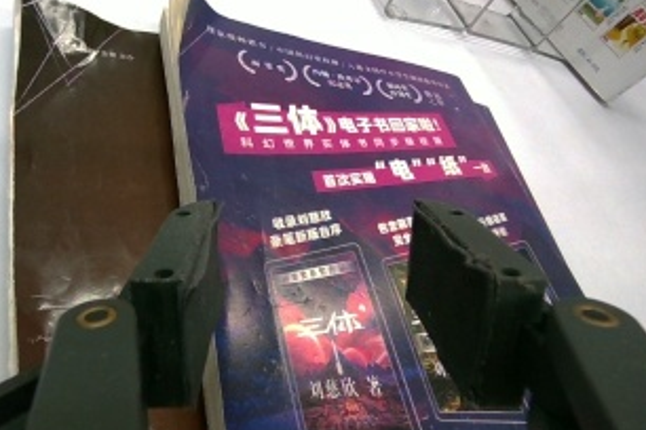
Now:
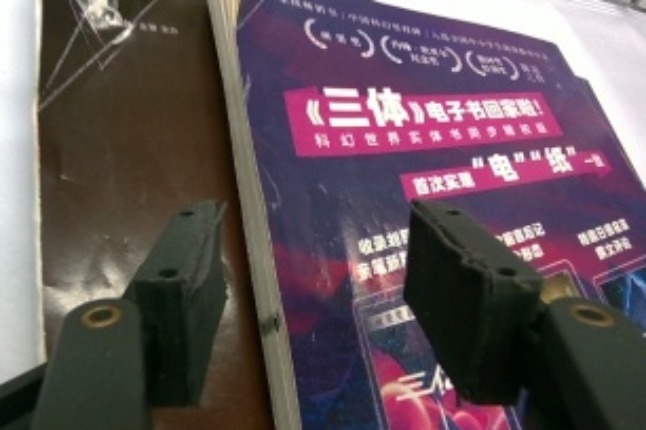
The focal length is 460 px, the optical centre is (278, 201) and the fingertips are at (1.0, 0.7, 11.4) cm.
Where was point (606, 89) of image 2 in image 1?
[508, 115]
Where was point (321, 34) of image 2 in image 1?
[252, 62]
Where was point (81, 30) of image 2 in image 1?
[52, 54]
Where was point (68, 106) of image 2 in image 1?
[39, 113]
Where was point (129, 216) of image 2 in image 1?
[88, 197]
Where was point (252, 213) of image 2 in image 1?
[186, 195]
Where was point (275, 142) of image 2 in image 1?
[207, 142]
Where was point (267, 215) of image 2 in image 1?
[196, 195]
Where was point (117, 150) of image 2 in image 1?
[78, 148]
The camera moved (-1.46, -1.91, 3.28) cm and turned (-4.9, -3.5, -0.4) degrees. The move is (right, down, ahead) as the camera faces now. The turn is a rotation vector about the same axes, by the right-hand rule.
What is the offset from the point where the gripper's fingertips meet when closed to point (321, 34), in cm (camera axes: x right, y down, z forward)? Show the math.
Match in image 1: (252, 62)
Lens distortion: small
Without the rotation = (252, 62) rotated by (4.9, 3.5, 0.4) degrees = (281, 18)
Disparity in x = 281 - 321 = -40 px
Pixels from centre = 281 - 278 = 3 px
Depth = (focal length * move right - pixels from centre * move ahead) / disparity = (460 * (-1.46) - 3 * 3.28) / (-40) = (-671.6 - 9.84) / (-40) = -681.44 / (-40) = 17.0 cm
Right of the camera = (x - centre x) * depth / focal length = (321 - 278) * 17.0 / 460 = 1.6 cm
Down from the camera = (y - centre y) * depth / focal length = (34 - 201) * 17.0 / 460 = -6.2 cm
Offset = (right, down, depth) - fingertips = (1.6, -6.2, 17.0) - (1.0, 0.7, 11.4) = (0.6, -6.9, 5.6) cm
If I closed now, would that point be between the fingertips? no
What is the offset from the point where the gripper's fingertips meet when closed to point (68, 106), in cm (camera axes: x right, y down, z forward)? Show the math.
Match in image 1: (39, 113)
Lens distortion: small
Without the rotation = (39, 113) rotated by (4.9, 3.5, 0.4) degrees = (70, 73)
Disparity in y = 73 - 106 = -33 px
Pixels from centre = 73 - 201 = -128 px
Depth = (focal length * move down - pixels from centre * move ahead) / disparity = (460 * (-1.91) - (-128) * 3.28) / (-33) = (-878.6 - (-419.84)) / (-33) = -458.76 / (-33) = 13.9 cm
Right of the camera = (x - centre x) * depth / focal length = (68 - 278) * 13.9 / 460 = -6.3 cm
Down from the camera = (y - centre y) * depth / focal length = (106 - 201) * 13.9 / 460 = -2.9 cm
Offset = (right, down, depth) - fingertips = (-6.3, -2.9, 13.9) - (1.0, 0.7, 11.4) = (-7.3, -3.6, 2.5) cm
If I closed now, would that point be between the fingertips? no
